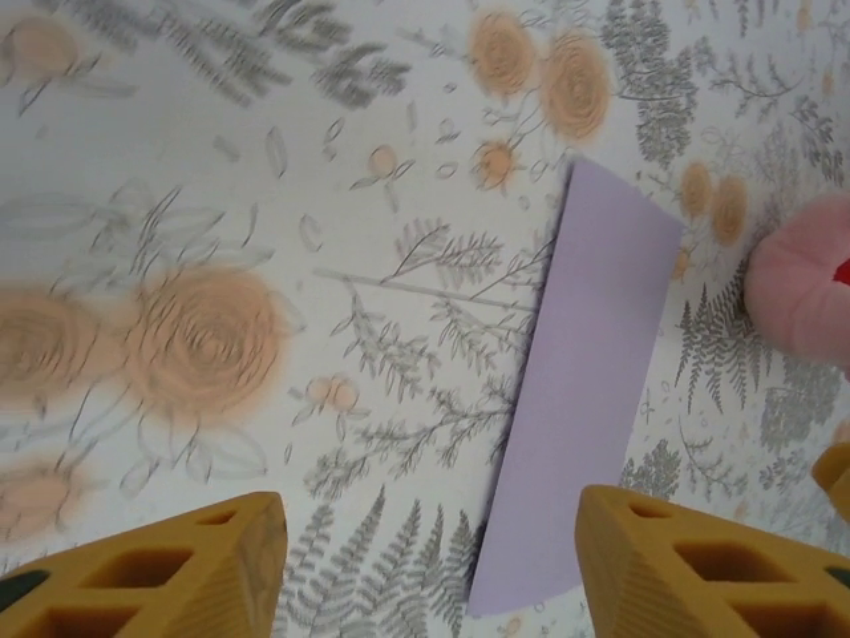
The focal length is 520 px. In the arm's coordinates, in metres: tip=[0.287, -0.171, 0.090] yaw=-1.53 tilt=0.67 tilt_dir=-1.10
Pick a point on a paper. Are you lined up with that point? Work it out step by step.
Paper: pixel (585, 386)
Spot straight below the gripper: (272, 397)
Offset right in the image ≈ 0.150 m
Offset up in the image ≈ -0.026 m, ignoring height (the point only appears above the landing spot because of the viewpoint)
Image right, in the arm's axes = (cos(yaw), sin(yaw)) = (cos(-1.53), sin(-1.53)) = (0.041, -0.999)
Image up, in the arm's axes = (-sin(yaw), cos(yaw)) = (0.999, 0.041)
Move = offset right · image right + offset up · image up = 0.150 · (0.041, -0.999) + (-0.026) · (0.999, 0.041) = (-0.020, -0.151) m
New position = tip + move = (0.287, -0.171) + (-0.020, -0.151) = (0.267, -0.322) m
Length of the move = √((-0.020)² + (-0.151)²) = 0.152 m
Lined up (within 0.02 m)? 0.152 ≥ 0.02, so no
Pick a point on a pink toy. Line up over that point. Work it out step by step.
Pink toy: pixel (797, 294)
Spot straight below the gripper: (272, 397)
Offset right in the image ≈ 0.284 m
Offset up in the image ≈ 0.007 m
Image right, in the arm's axes = (cos(yaw), sin(yaw)) = (cos(-1.53), sin(-1.53)) = (0.041, -0.999)
Image up, in the arm's axes = (-sin(yaw), cos(yaw)) = (0.999, 0.041)
Move = offset right · image right + offset up · image up = 0.284 · (0.041, -0.999) + 0.007 · (0.999, 0.041) = (0.019, -0.283) m
New position = tip + move = (0.287, -0.171) + (0.019, -0.283) = (0.306, -0.454) m
Length of the move = √(0.019² + (-0.283)²) = 0.284 m
Lined up before the move (within 0.02 m)? 0.284 ≥ 0.02, so no
